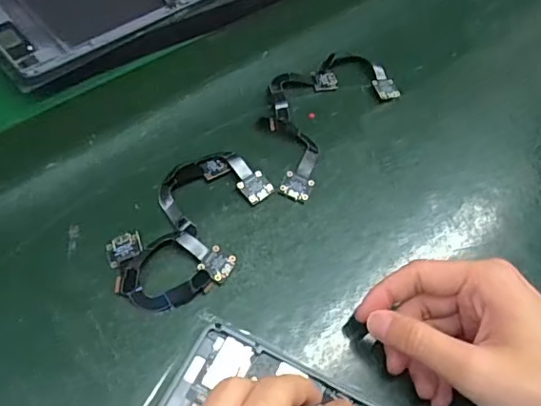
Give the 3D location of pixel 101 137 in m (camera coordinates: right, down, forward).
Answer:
(-0.117, -0.045, 0.380)

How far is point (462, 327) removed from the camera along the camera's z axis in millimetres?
315

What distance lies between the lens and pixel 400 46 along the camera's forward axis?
0.46m

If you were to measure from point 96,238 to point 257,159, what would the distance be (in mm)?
120

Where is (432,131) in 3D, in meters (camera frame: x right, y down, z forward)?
(0.127, -0.056, 0.413)

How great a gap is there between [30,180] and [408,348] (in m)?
0.26

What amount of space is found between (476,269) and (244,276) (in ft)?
0.46

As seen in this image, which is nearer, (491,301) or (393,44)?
(491,301)

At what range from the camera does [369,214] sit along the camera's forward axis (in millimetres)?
376

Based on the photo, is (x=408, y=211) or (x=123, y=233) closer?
(x=123, y=233)

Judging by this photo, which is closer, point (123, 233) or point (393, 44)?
point (123, 233)

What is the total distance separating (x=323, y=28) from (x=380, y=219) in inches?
7.32

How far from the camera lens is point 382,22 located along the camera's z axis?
47.7 centimetres

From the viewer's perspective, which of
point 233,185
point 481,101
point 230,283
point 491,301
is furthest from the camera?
point 481,101

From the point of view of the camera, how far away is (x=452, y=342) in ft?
0.91

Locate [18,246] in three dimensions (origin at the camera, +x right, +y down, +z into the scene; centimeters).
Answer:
(-15.2, 2.6, 33.4)

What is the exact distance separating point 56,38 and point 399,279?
295 mm

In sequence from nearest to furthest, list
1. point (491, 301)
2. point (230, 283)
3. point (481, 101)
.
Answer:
point (491, 301) → point (230, 283) → point (481, 101)

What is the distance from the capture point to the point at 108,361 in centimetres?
30.9

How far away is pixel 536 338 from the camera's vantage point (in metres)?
0.26

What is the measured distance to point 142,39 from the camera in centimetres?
41.2

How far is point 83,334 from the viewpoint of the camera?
0.32 metres

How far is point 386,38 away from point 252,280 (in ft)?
0.83
